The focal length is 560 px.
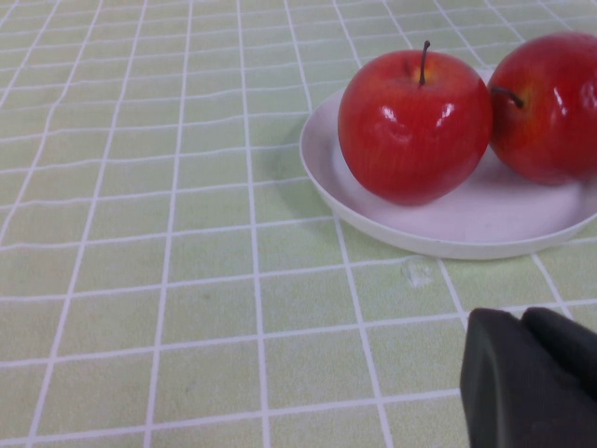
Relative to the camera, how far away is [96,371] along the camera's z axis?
0.254 meters

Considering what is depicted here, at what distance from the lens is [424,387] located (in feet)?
0.777

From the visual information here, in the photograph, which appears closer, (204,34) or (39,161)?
(39,161)

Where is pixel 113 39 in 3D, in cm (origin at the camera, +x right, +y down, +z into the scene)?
(-16.9, -17.9, 52.8)

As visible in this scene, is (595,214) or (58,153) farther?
(58,153)

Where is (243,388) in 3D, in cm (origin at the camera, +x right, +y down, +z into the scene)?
(-2.2, 6.7, 24.2)

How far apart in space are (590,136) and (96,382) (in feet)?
0.835

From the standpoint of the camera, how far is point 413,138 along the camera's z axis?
27.7 cm

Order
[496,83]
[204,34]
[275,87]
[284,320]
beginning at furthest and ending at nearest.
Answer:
1. [204,34]
2. [275,87]
3. [496,83]
4. [284,320]

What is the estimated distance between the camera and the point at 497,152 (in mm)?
314

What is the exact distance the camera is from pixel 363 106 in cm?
28.6

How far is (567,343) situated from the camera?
0.094 metres

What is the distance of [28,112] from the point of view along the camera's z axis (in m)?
0.435

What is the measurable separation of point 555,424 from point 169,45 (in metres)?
0.503

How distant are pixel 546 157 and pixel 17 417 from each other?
0.897ft

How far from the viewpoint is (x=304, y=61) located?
1.545ft

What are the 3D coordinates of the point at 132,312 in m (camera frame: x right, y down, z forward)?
(-0.080, 0.040, 0.279)

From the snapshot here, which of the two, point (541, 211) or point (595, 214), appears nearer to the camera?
point (595, 214)

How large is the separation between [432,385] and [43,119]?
0.343 m

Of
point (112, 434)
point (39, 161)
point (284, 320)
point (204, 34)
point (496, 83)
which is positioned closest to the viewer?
point (112, 434)

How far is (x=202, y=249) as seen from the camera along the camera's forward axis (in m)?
0.308

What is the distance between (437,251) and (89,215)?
0.666ft

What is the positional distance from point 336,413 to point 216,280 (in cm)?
9.6
